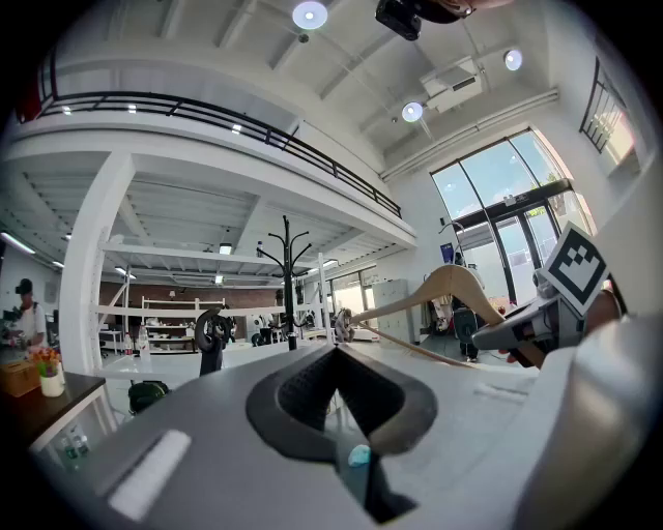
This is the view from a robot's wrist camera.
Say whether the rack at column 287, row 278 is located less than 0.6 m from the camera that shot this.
nope

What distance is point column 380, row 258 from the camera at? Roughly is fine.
4.6 m

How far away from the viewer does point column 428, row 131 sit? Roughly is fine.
2.9 m

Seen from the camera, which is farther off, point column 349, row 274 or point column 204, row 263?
point column 349, row 274

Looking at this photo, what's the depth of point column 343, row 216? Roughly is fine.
2.2 m

